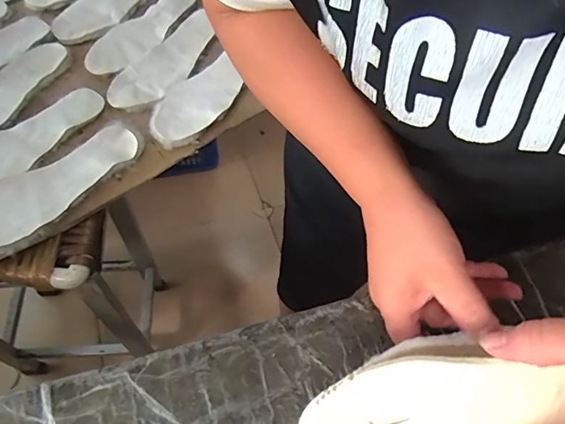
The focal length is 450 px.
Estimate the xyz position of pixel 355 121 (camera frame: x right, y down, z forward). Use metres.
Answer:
(0.050, -0.062, 0.312)

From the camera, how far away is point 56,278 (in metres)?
0.547

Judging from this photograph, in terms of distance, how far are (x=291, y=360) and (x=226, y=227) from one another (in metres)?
0.994

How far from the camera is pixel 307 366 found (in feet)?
1.090

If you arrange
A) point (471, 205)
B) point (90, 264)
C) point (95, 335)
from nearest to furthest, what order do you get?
point (471, 205) < point (90, 264) < point (95, 335)

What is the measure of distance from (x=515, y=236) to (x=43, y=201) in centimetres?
53.9

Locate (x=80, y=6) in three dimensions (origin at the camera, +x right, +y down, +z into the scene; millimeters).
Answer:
(-356, -360, 771)

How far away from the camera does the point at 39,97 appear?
0.671 m

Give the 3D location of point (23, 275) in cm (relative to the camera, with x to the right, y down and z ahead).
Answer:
(-32.8, 8.1, 55.3)

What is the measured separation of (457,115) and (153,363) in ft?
0.864

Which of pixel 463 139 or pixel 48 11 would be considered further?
pixel 48 11

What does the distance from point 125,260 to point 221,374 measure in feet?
2.570

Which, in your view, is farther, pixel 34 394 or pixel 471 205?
pixel 471 205

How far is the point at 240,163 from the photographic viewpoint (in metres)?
1.321

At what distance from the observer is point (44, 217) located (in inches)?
21.77

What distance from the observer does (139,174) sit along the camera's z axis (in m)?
0.622

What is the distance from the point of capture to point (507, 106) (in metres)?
0.247

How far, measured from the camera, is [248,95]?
2.304 feet

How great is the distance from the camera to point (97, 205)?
0.597 meters

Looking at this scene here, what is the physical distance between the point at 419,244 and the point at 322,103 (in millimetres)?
119

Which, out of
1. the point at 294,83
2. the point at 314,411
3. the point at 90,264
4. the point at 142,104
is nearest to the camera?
the point at 314,411

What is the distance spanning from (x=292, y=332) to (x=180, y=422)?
0.331 feet
